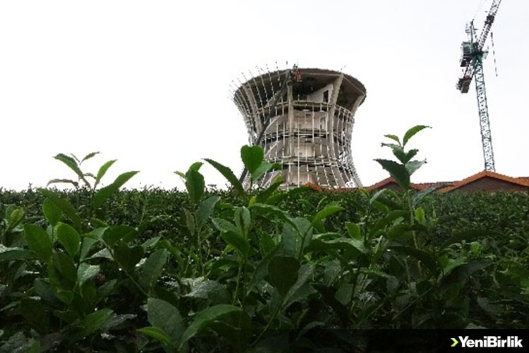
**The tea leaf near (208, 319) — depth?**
795 mm

